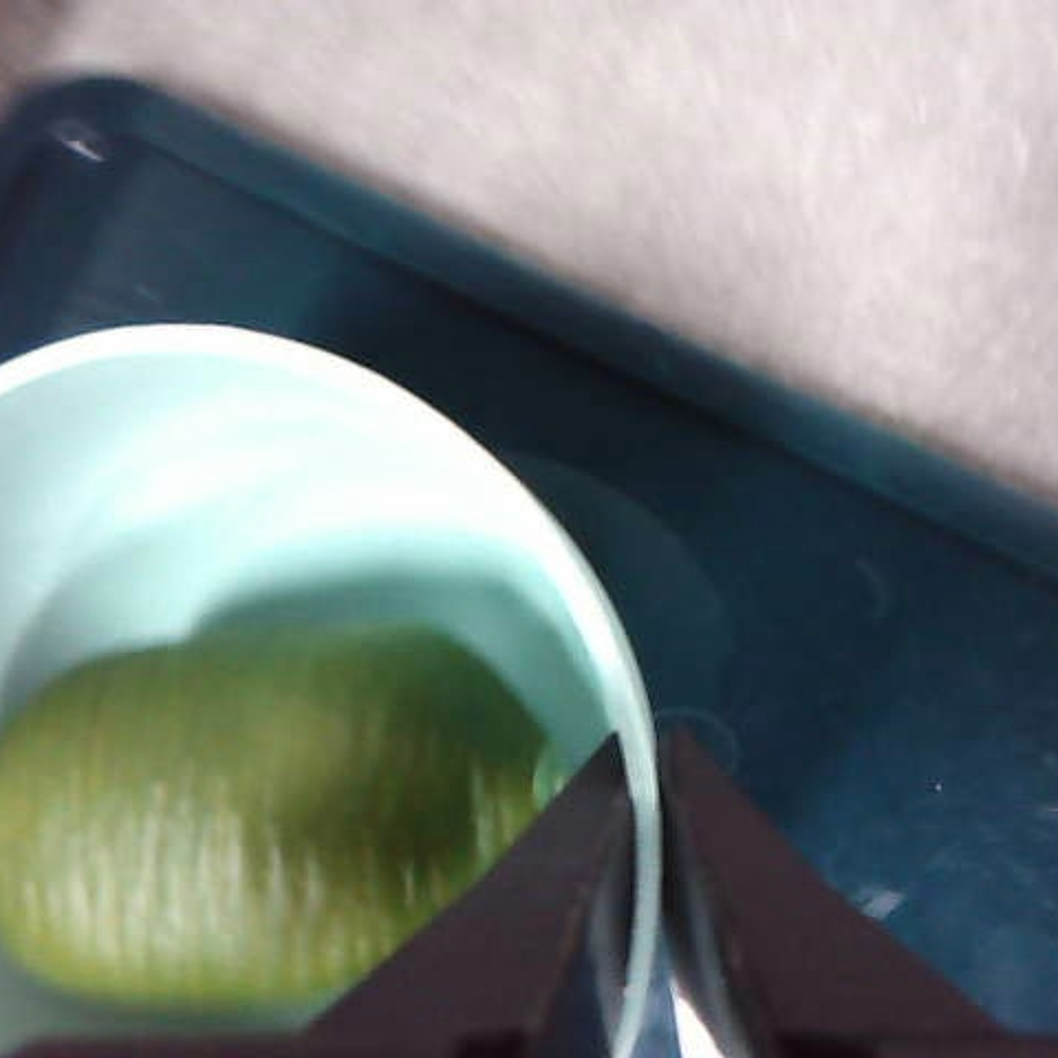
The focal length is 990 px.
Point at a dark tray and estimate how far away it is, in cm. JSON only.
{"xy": [1050, 750], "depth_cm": 16.3}
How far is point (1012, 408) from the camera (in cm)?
16.9
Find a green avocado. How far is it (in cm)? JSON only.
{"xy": [217, 821], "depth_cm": 12.4}
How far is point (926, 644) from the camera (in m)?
0.166
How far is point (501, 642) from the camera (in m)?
0.143
